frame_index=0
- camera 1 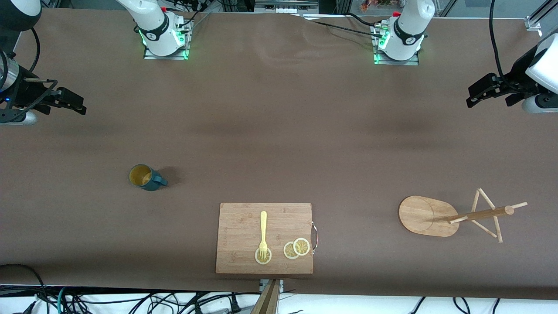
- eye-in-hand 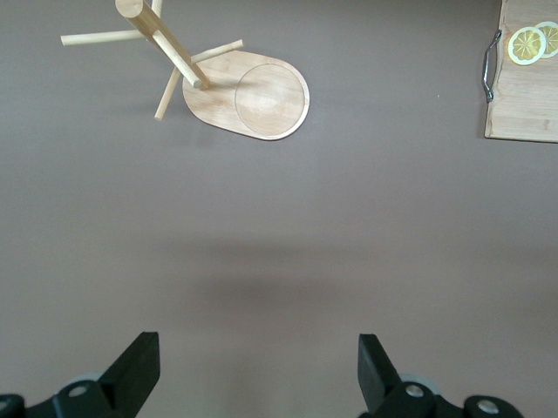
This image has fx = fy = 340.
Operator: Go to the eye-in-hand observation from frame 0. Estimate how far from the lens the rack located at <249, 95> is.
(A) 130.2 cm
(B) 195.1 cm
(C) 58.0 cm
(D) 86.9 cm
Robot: (C)
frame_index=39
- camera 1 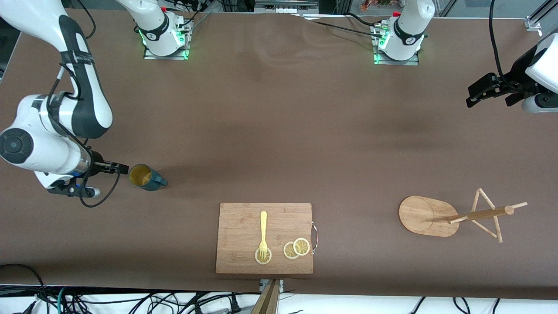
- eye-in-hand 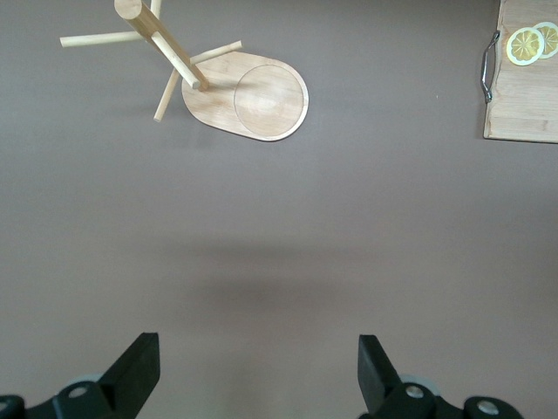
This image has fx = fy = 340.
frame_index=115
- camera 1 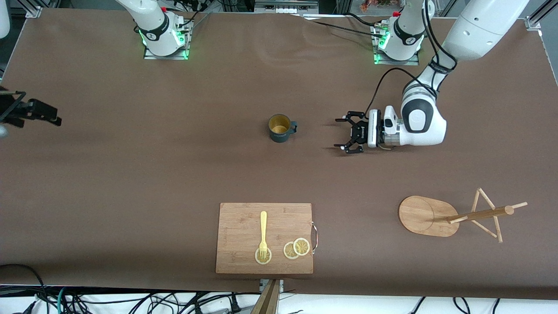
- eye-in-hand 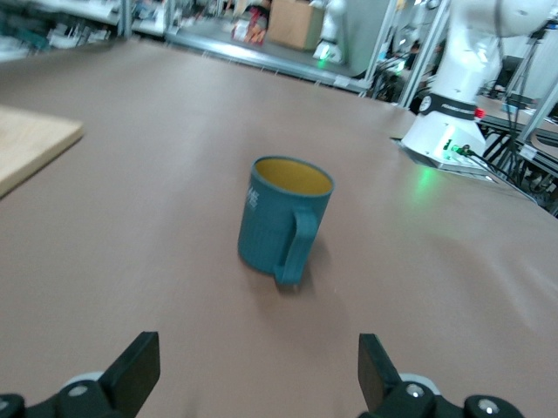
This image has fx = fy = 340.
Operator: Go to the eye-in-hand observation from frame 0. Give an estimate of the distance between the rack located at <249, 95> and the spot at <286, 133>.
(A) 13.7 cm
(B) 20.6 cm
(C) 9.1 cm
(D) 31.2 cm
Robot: (C)
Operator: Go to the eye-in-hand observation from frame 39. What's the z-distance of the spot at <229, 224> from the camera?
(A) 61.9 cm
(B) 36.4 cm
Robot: (A)
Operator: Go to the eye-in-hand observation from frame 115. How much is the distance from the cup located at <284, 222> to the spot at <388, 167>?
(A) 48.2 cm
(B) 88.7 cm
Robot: (A)
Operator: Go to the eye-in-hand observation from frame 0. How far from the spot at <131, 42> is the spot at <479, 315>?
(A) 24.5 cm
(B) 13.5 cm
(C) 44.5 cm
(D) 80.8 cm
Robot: (D)
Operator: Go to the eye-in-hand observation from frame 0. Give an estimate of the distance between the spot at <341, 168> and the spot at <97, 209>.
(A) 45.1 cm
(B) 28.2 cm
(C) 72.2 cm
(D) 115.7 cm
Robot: (A)
